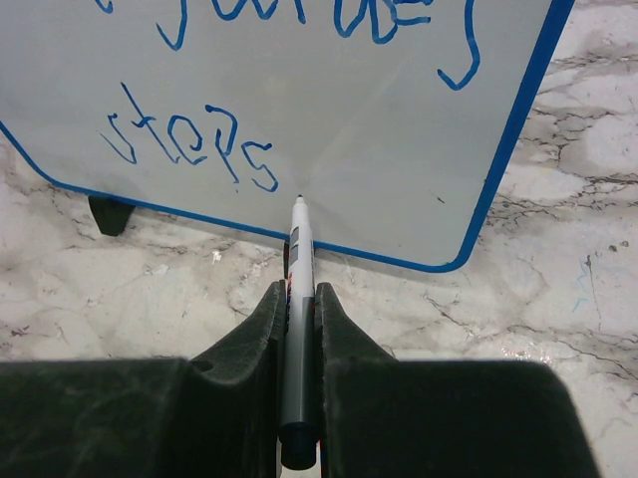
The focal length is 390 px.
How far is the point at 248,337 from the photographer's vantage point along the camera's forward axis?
9.7cm

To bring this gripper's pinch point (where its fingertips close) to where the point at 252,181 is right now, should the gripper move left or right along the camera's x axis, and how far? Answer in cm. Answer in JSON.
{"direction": "left", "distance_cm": 3.2}

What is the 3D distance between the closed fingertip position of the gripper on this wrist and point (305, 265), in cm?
1.1

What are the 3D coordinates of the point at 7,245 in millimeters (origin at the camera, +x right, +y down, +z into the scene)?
(-244, 3, 299)

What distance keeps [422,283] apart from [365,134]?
4.40 inches

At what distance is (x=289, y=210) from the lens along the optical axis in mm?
221

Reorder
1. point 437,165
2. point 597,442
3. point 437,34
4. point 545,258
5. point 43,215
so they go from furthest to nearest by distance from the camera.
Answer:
1. point 43,215
2. point 545,258
3. point 597,442
4. point 437,165
5. point 437,34

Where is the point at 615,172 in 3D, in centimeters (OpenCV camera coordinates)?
(18.4, -4.3, 24.2)

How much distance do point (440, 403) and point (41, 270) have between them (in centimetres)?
33.5

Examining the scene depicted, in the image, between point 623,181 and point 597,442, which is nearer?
point 597,442

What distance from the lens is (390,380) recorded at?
3.4 centimetres

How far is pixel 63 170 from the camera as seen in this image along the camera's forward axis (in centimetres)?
26.6

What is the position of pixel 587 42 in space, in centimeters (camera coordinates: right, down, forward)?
(18.8, -14.2, 27.3)

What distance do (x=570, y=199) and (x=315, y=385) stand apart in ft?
0.72

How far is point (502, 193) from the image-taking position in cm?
24.9

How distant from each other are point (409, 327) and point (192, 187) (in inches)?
6.06

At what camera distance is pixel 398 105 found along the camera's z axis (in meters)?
0.15

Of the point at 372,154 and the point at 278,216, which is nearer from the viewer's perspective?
the point at 372,154

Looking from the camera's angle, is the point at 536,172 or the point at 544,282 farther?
the point at 536,172

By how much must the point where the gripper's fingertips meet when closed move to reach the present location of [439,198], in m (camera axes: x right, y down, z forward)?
(0.059, -0.039, 0.030)

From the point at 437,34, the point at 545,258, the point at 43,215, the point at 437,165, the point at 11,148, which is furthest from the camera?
the point at 11,148

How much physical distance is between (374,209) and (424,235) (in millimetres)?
29

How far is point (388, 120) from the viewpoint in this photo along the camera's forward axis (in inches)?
6.16

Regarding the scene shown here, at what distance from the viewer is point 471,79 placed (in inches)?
5.26

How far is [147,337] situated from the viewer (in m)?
0.26

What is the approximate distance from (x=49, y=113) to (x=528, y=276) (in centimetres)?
29.6

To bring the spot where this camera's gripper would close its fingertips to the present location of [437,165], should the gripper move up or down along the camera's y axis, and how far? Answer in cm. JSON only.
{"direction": "up", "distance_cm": 5.2}
